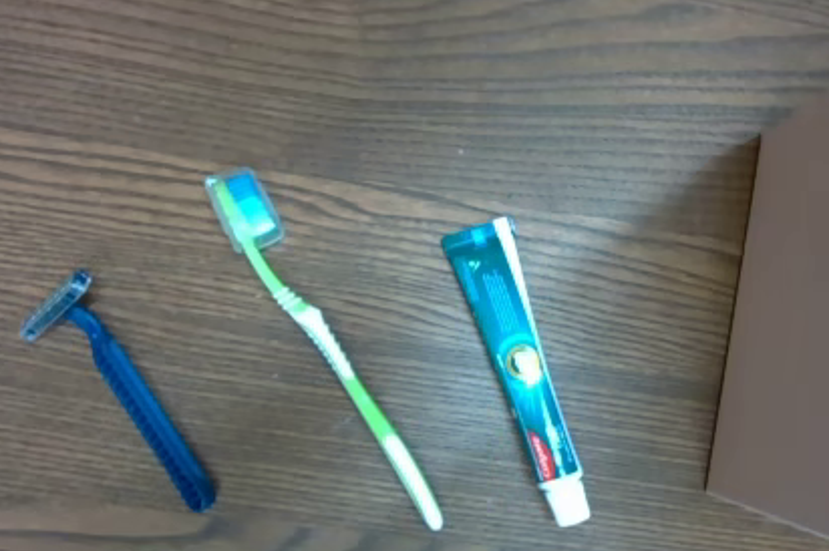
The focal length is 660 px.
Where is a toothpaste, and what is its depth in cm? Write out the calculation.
Position in the image: (479, 248)
Edge pixels: (475, 228), (560, 526)
Apparent size = sqrt((560 - 475)**2 + (526 - 228)**2) = 310 px
Physical size ~ 14.4 cm
Distance = focal length * physical size / apparent size = 660 * 14.4 / 310 = 30.7 cm
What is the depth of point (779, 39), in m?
0.336
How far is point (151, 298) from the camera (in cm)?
29.5
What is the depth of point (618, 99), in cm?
32.4
